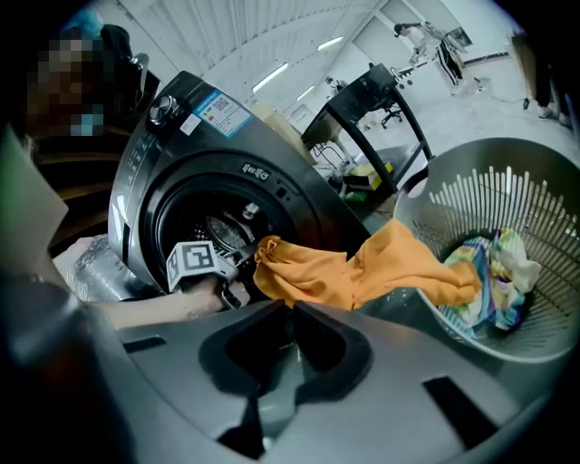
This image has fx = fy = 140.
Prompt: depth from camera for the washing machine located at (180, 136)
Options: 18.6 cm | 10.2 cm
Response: 18.6 cm

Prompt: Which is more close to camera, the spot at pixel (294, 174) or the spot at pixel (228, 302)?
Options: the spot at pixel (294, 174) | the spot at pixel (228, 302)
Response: the spot at pixel (228, 302)

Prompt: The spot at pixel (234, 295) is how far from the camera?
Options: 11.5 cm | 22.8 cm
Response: 22.8 cm

